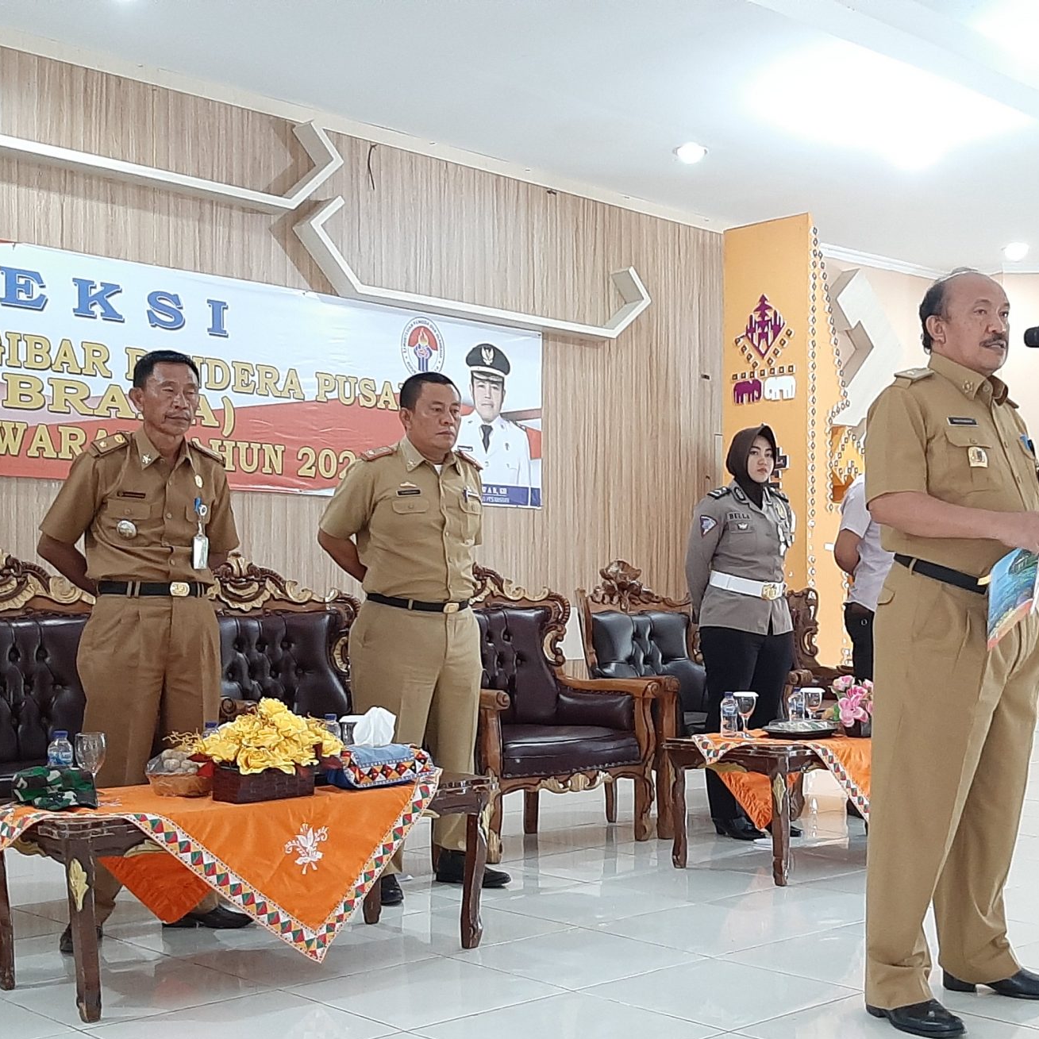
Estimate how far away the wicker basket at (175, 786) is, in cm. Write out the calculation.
Edges: (150, 785), (210, 785)
Actual size ≈ 14.7 cm
Size in pixels = 210 − 150 = 60 px
Focal length ≈ 1430 px
Depth = focal length × actual size / size in pixels = 1430 × 14.7 / 60 = 350.4 cm
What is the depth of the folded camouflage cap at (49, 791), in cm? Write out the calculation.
Edges: (12, 789), (96, 789)
Actual size ≈ 19.5 cm
Size in pixels = 96 − 12 = 84 px
Depth = focal length × actual size / size in pixels = 1430 × 19.5 / 84 = 332.0 cm
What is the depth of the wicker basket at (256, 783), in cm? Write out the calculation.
Edges: (210, 784), (315, 786)
Actual size ≈ 25.0 cm
Size in pixels = √((315 − 210)² + (786 − 784)²) = 105 px
Depth = focal length × actual size / size in pixels = 1430 × 25.0 / 105 = 340.5 cm
